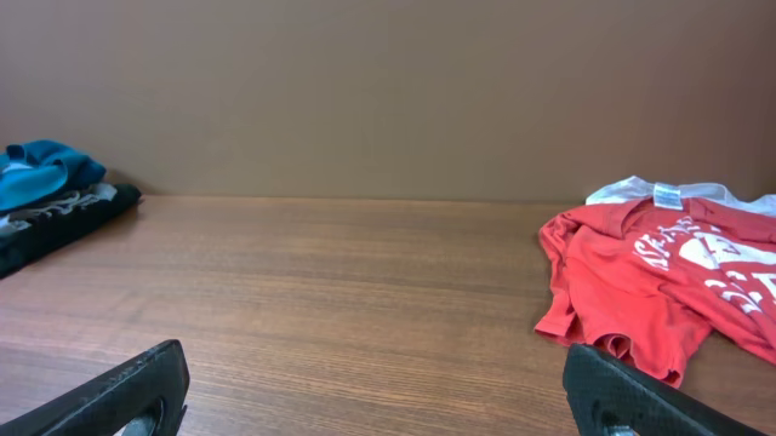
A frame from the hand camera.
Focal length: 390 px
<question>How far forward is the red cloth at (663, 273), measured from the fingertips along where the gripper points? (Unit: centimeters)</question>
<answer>26.1cm</answer>
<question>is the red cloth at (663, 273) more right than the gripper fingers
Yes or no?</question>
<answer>Yes</answer>
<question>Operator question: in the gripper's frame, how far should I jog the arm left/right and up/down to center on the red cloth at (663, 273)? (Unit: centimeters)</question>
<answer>27.7cm to the right, 14.2cm down</answer>
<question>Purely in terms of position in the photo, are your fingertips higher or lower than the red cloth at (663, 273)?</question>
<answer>Lower</answer>
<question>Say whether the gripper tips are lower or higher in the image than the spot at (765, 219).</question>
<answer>Lower</answer>
